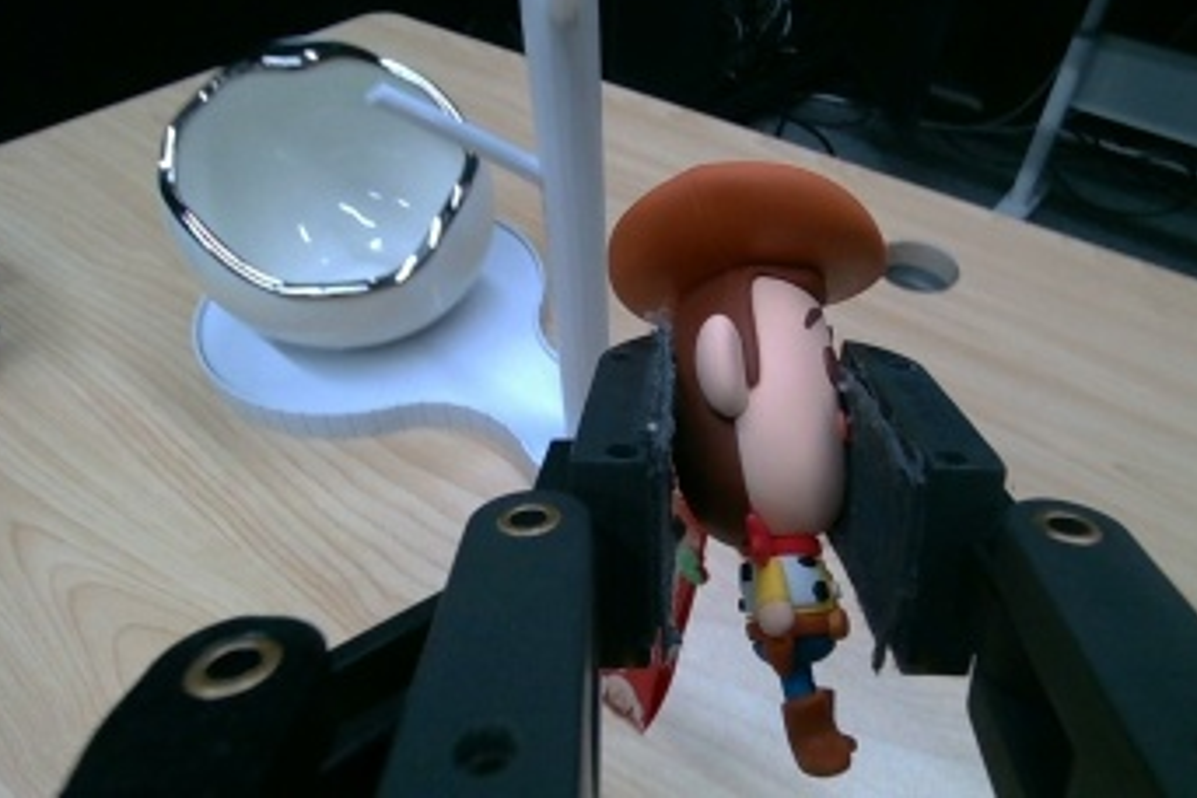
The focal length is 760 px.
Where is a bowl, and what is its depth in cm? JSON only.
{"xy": [323, 197], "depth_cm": 37.1}
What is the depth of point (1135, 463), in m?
0.340
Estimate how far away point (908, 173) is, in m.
1.764
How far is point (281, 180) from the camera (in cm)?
35.6
